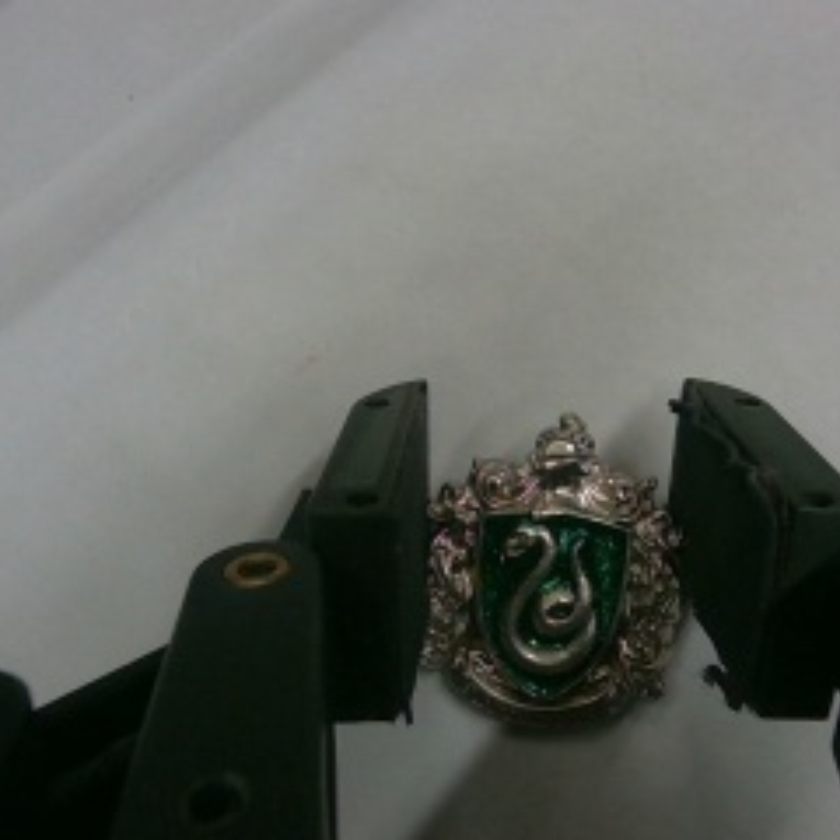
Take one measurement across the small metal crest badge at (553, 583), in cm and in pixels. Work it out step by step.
True size ≈ 3.5 cm
Edges: (553, 428), (553, 722)
Size in the image = 722 - 428 = 294 px
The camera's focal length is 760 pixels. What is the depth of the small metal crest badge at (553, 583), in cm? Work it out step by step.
Depth = focal length × true size / size in the image = 760 × 3.5 / 294 = 9.0 cm
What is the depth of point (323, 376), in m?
0.12
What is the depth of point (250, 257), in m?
0.13
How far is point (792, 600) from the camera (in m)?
0.07
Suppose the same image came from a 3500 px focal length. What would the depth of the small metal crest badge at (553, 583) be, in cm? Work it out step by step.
Depth = focal length × true size / size in the image = 3500 × 3.5 / 294 = 41.7 cm
